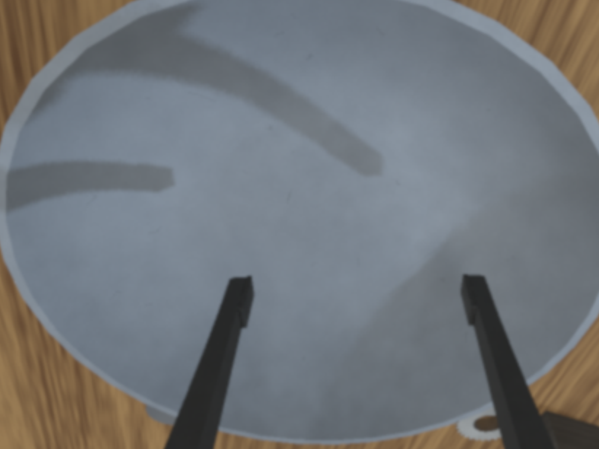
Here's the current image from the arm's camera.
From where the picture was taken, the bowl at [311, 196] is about 18 centimetres away.
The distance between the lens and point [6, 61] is 16 centimetres.
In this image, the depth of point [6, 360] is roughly 26 centimetres.
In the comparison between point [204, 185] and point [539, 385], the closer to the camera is point [204, 185].
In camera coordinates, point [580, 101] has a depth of 11 centimetres.
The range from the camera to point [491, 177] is 16 centimetres.
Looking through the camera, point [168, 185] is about 18 centimetres away.
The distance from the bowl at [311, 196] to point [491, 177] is 6 centimetres.
